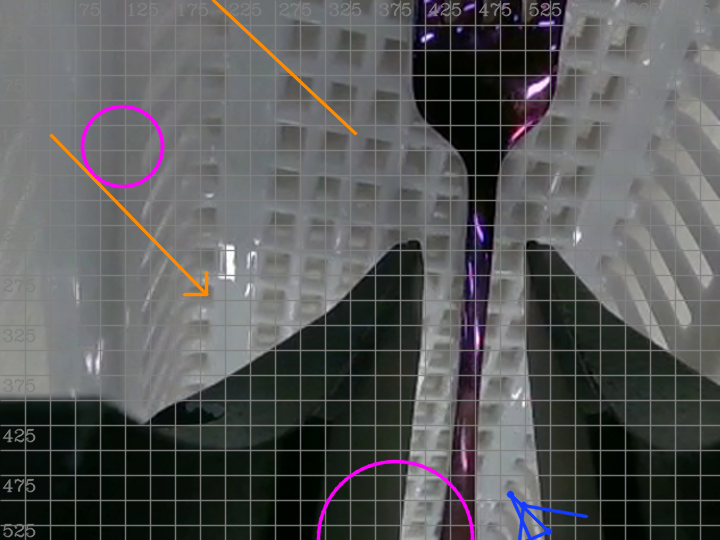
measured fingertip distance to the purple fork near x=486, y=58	4 centimeters
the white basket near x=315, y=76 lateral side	Left
